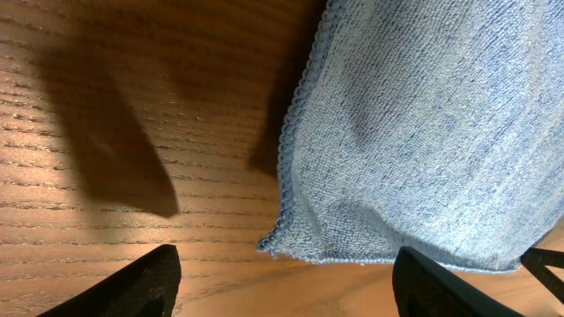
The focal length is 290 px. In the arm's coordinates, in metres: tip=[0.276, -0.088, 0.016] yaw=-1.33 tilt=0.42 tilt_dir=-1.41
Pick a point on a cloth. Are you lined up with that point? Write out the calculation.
Cloth: at (421, 162)
Spot straight below the gripper: (251, 206)
Error right in the picture: about 0.087 m
Error up in the picture: about 0.006 m
Picture right, in the arm's axes = (cos(yaw), sin(yaw)) = (cos(-1.33), sin(-1.33)) = (0.238, -0.971)
Picture up, in the arm's axes = (-sin(yaw), cos(yaw)) = (0.971, 0.238)
Move = error right * picture right + error up * picture up = 0.087 * (0.238, -0.971) + 0.006 * (0.971, 0.238) = (0.027, -0.083) m
Target = tip + move = (0.276, -0.088) + (0.027, -0.083) = (0.303, -0.171) m
Distance to move = sqrt(0.027^2 + (-0.083)^2) = 0.087 m
Lined up (within 0.02 m)? 0.087 >= 0.02, so no
